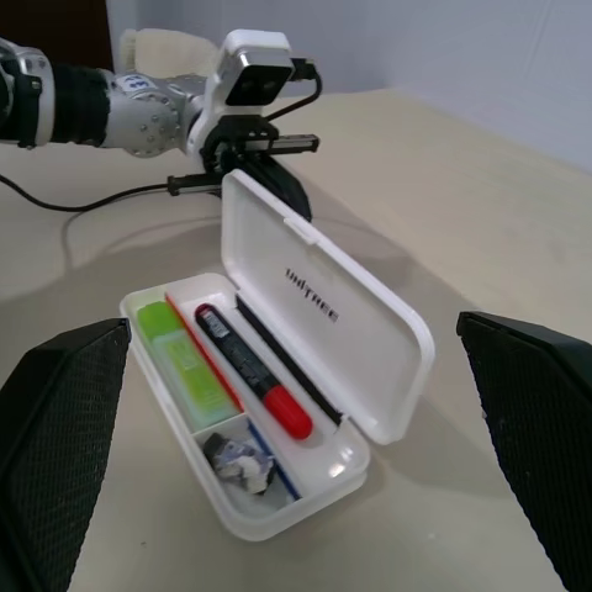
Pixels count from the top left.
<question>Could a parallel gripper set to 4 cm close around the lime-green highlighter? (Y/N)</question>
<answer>Y.</answer>
